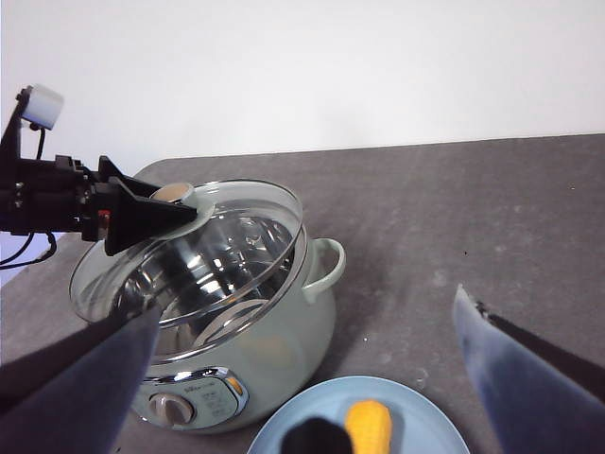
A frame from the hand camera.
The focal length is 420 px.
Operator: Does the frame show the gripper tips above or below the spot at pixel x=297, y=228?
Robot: Below
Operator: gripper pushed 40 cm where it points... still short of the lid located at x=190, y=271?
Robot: No
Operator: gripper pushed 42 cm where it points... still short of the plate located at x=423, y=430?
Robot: No
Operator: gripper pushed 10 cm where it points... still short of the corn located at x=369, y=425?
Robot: Yes
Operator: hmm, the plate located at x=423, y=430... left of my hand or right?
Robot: Right
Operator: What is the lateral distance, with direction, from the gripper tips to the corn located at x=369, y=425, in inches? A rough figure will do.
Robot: 2 in right
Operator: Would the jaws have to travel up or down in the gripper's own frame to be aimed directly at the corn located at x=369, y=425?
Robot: Down
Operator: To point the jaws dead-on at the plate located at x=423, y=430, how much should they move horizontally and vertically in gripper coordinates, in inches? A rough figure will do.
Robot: 4 in right; 9 in down
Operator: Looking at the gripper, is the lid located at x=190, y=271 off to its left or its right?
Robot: Left
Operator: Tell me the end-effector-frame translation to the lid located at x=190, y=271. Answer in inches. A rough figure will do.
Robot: 6 in left; 7 in down; 14 in forward
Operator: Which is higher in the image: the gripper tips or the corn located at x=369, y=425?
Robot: The gripper tips
